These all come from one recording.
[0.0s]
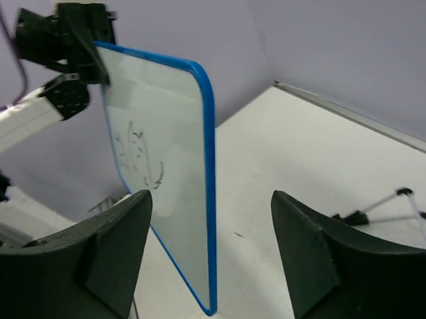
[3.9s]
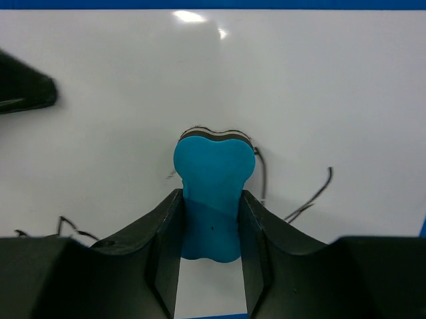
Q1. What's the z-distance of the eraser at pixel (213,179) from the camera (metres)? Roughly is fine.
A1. 0.13 meters

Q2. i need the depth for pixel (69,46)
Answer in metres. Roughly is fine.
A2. 0.13 meters

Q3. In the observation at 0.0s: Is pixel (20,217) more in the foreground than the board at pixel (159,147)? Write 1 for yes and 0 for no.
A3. 0

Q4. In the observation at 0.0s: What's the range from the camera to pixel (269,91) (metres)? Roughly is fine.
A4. 0.94 meters

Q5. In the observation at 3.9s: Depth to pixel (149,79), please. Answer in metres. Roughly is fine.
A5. 0.14 meters

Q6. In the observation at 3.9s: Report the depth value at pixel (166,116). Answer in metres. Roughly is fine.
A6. 0.15 meters

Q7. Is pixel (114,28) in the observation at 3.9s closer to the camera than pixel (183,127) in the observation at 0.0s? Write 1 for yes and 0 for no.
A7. 1

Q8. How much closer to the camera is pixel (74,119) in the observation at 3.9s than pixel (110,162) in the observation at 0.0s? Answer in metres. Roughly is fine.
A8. 0.73 meters

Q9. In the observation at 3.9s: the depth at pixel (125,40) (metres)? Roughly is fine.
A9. 0.13 meters

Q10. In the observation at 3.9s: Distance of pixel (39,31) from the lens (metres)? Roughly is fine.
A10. 0.13 meters

